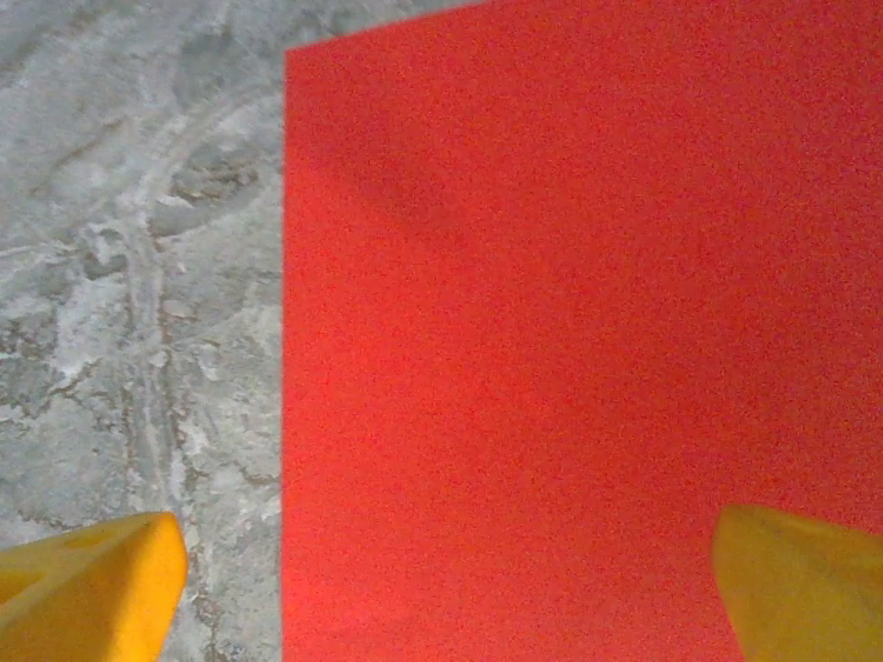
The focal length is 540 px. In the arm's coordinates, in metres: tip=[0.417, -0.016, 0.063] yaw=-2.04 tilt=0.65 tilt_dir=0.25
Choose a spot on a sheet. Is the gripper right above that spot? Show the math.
Sheet: at (580, 331)
Going straight down, the gripper lands at: (528, 479)
Error right in the image: about 0.013 m
Error up in the image: about 0.036 m
Image right, in the arm's axes = (cos(yaw), sin(yaw)) = (cos(-2.04), sin(-2.04)) = (-0.452, -0.892)
Image up, in the arm's axes = (-sin(yaw), cos(yaw)) = (0.892, -0.452)
Move = error right * image right + error up * image up = 0.013 * (-0.452, -0.892) + 0.036 * (0.892, -0.452) = (0.026, -0.028) m
Goal = tip + move = (0.417, -0.016) + (0.026, -0.028) = (0.443, -0.044) m
Distance to move = sqrt(0.026^2 + (-0.028)^2) = 0.038 m
Lined up (within 0.02 m)? 0.038 >= 0.02, so no
